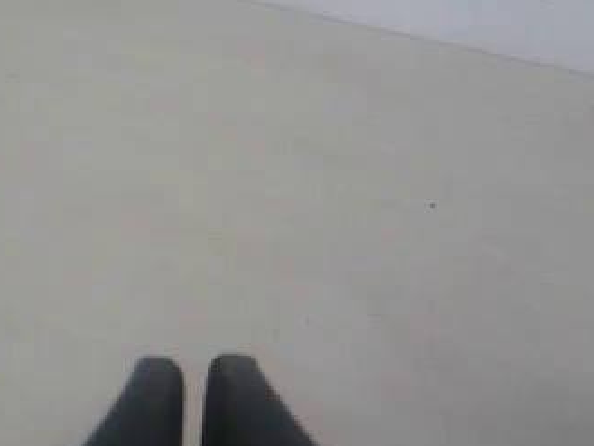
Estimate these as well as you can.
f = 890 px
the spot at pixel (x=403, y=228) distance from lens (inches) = 18.5
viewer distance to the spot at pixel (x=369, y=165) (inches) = 20.3
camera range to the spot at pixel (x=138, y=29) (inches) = 24.1
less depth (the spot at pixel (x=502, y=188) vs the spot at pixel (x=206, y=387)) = spot at pixel (x=206, y=387)
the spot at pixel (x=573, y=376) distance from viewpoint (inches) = 15.8
